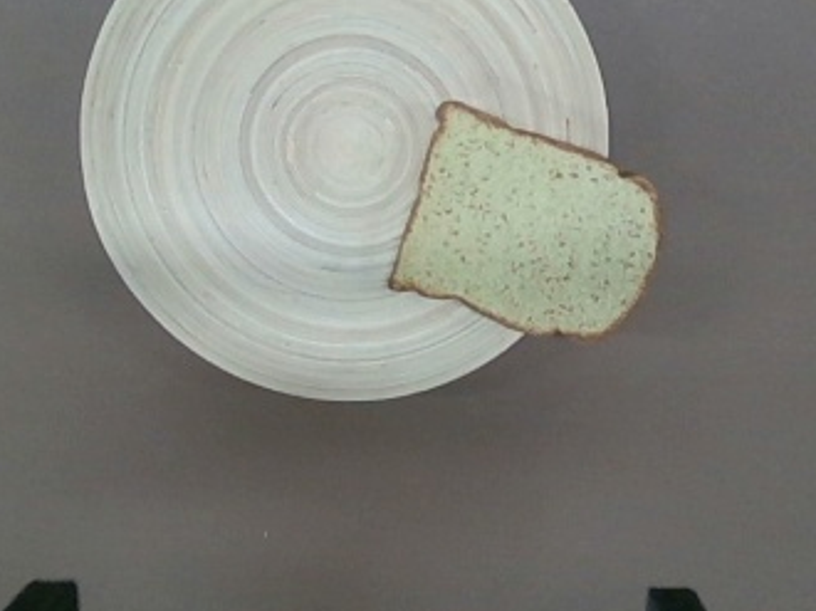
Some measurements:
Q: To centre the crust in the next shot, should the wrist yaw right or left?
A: right
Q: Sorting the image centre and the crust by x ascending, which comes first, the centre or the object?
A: the centre
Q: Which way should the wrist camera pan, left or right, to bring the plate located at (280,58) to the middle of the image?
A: left
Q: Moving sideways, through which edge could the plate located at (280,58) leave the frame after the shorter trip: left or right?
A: left
